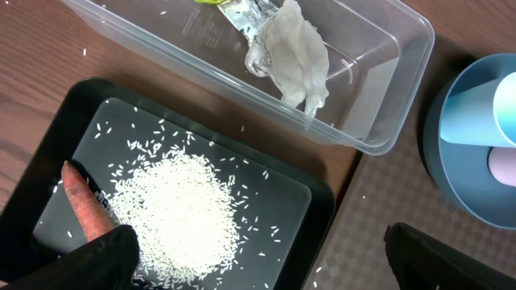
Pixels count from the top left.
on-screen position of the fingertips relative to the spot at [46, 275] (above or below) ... Above
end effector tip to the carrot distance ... 21.5 centimeters
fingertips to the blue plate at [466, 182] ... 36.0 centimeters
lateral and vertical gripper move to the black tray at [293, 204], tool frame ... Right: 3.8 centimeters, down: 11.9 centimeters
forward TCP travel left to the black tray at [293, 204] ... 16.7 centimeters
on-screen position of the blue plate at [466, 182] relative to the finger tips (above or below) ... Above
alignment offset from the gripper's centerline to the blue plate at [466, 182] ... Right: 26.8 centimeters, down: 11.8 centimeters
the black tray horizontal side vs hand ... Right
